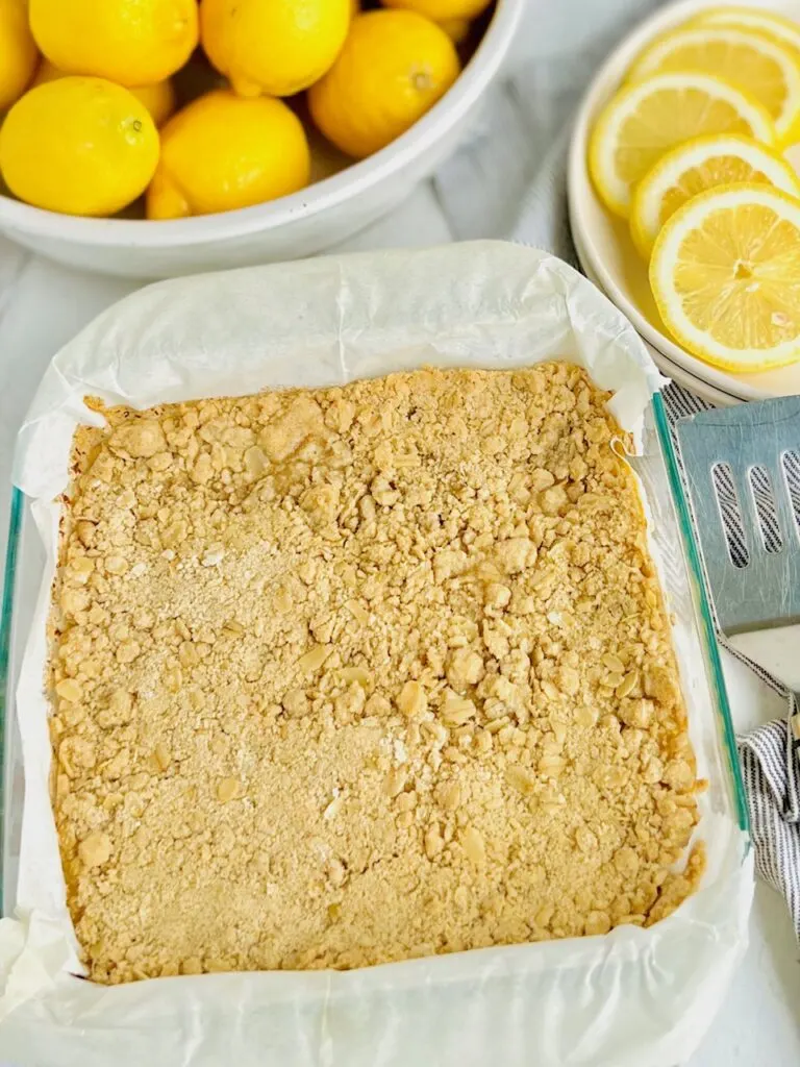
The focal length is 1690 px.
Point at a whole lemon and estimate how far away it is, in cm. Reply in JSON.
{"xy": [228, 157], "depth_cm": 59.3}
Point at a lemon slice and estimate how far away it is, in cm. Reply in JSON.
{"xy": [664, 128], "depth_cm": 62.9}
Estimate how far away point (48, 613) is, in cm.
57.2
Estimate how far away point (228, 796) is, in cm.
55.1
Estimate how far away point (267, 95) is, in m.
0.60
